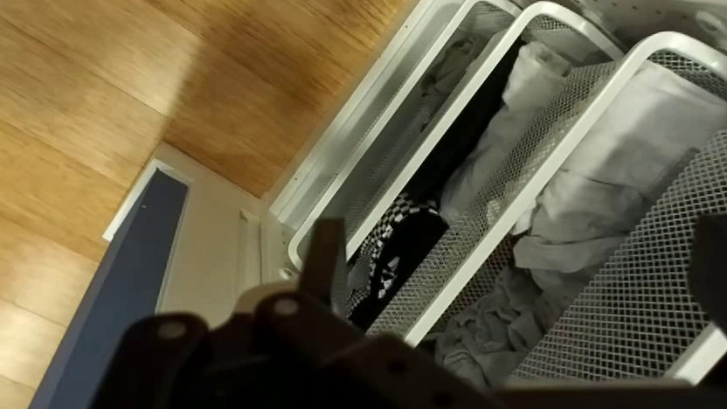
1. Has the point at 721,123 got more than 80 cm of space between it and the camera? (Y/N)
N
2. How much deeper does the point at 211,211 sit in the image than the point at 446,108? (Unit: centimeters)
The point at 211,211 is farther by 31.4 cm.
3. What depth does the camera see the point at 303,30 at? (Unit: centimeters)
The point at 303,30 sits about 100.0 cm away.
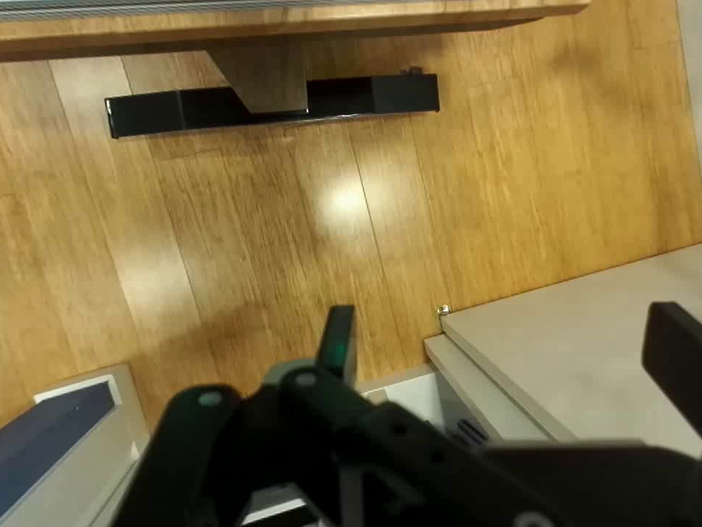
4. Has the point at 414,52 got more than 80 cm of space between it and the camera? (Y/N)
Y
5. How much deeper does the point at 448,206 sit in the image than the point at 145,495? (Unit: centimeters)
The point at 448,206 is farther by 111.2 cm.
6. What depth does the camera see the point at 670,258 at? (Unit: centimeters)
The point at 670,258 sits about 116.0 cm away.
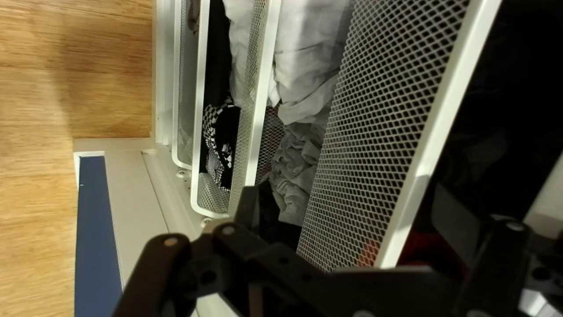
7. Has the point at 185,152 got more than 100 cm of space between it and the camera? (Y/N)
N
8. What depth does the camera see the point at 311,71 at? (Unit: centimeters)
The point at 311,71 sits about 34.1 cm away.
